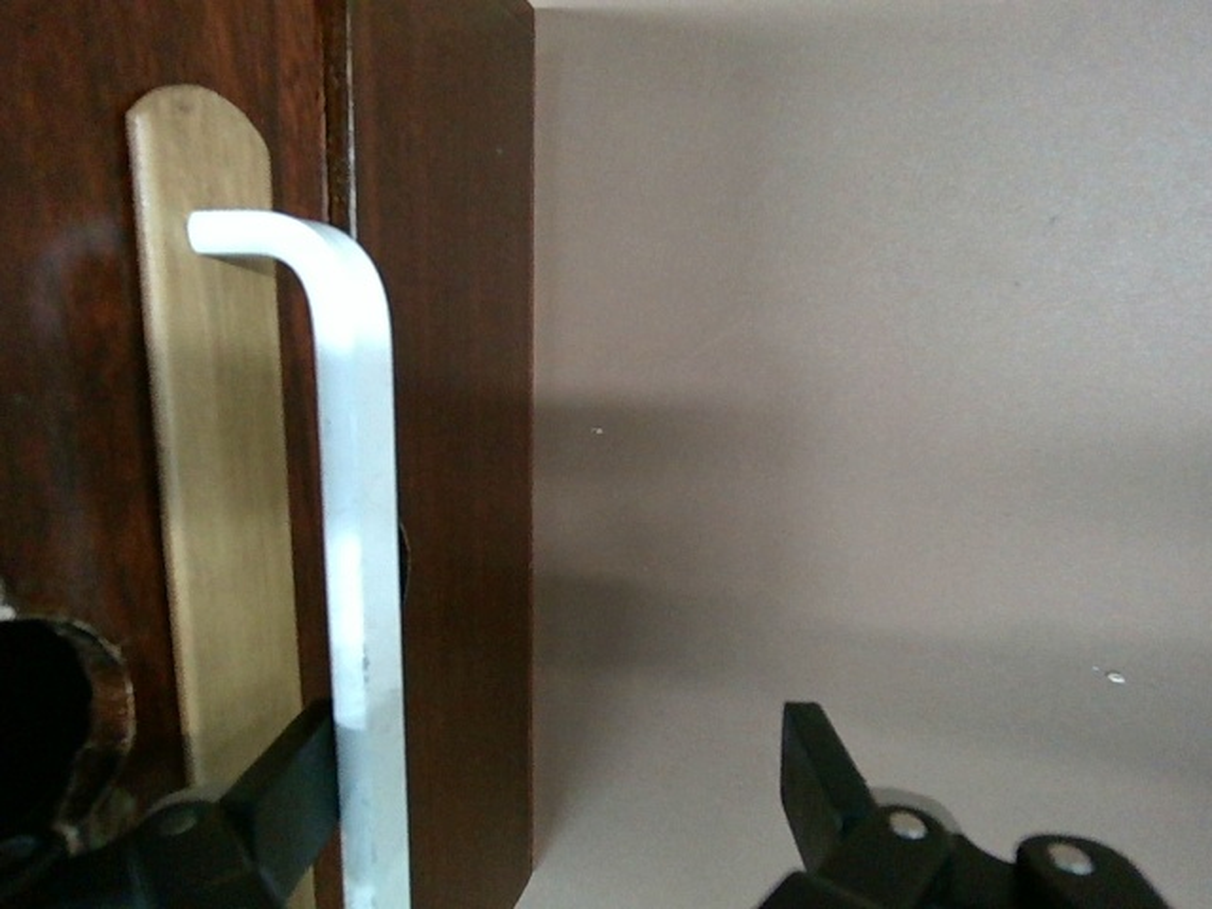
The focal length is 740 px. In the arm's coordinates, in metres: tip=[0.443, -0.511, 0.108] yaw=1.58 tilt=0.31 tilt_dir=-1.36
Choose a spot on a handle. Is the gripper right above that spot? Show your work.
Handle: pixel (347, 302)
Where the gripper would land: (679, 582)
Gap right in the image ≈ -0.022 m
Gap up in the image ≈ 0.095 m
Image right, in the arm's axes = (cos(yaw), sin(yaw)) = (cos(1.58), sin(1.58)) = (-0.009, 1.000)
Image up, in the arm's axes = (-sin(yaw), cos(yaw)) = (-1.000, -0.009)
Move = gap right × image right + gap up × image up = -0.022 × (-0.009, 1.000) + 0.095 × (-1.000, -0.009) = (-0.095, -0.023) m
New position = tip + move = (0.443, -0.511) + (-0.095, -0.023) = (0.348, -0.534) m
Distance to move = √((-0.095)² + (-0.023)²) = 0.098 m
Lined up (within 0.02 m)? 0.098 ≥ 0.02, so no
